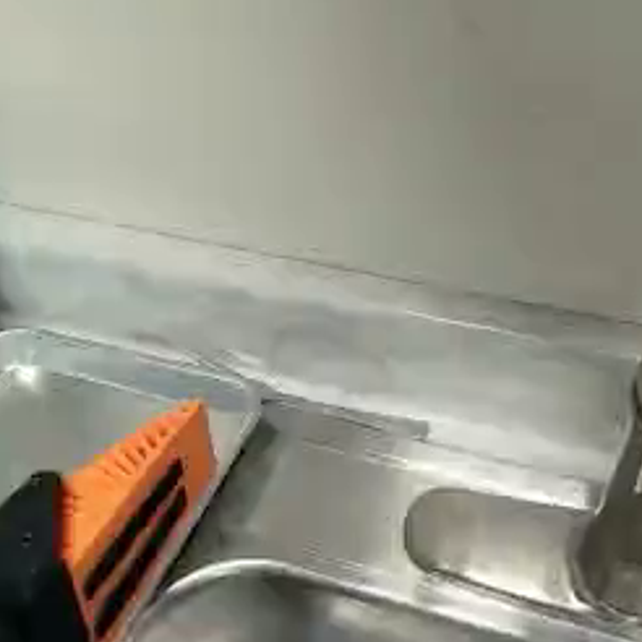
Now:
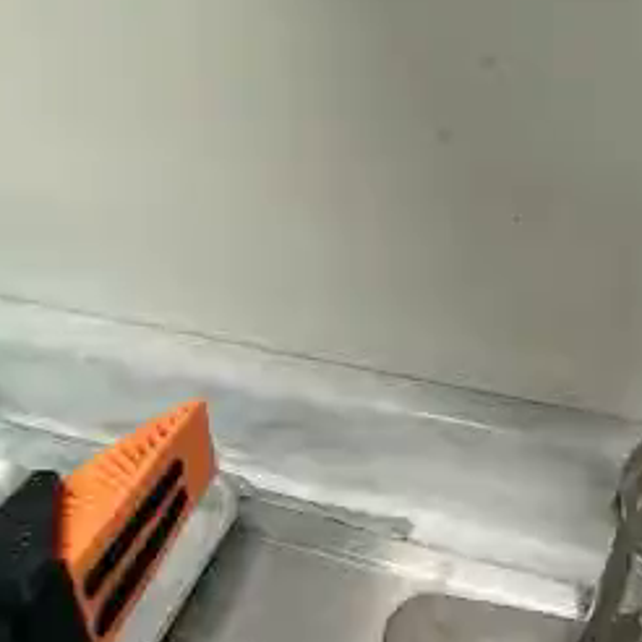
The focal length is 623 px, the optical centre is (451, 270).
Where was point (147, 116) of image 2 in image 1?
[170, 13]
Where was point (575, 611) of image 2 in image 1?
[586, 505]
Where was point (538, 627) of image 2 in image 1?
[551, 517]
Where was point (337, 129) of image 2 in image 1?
[363, 25]
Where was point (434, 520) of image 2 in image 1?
[453, 420]
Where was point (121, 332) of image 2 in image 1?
[146, 241]
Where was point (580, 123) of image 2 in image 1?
[610, 16]
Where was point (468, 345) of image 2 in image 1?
[488, 252]
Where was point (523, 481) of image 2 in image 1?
[538, 385]
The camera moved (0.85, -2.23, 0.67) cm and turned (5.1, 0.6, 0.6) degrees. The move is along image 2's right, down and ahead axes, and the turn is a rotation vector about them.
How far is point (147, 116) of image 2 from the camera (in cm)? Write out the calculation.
Same point in image 1: (170, 13)
Lens distortion: small
With the camera's turn undone = (170, 13) rotated by (-5.1, -0.6, -0.6) degrees = (169, 78)
Disparity in y = 78 - 116 = -38 px
Pixels from centre = 78 - 270 = -192 px
Depth = (focal length * move down - pixels from centre * move ahead) / disparity = (623 * (-2.23) - (-192) * 0.67) / (-38) = (-1389.29 - (-128.64)) / (-38) = -1260.65 / (-38) = 33.2 cm
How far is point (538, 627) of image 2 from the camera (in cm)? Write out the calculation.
Same point in image 1: (551, 517)
Lens distortion: small
With the camera's turn undone = (551, 517) rotated by (-5.1, -0.6, -0.6) degrees = (551, 582)
Disparity in y = 582 - 627 = -45 px
Pixels from centre = 582 - 270 = 312 px
Depth = (focal length * move down - pixels from centre * move ahead) / disparity = (623 * (-2.23) - 312 * 0.67) / (-45) = (-1389.29 - 209.04) / (-45) = -1598.33 / (-45) = 35.5 cm
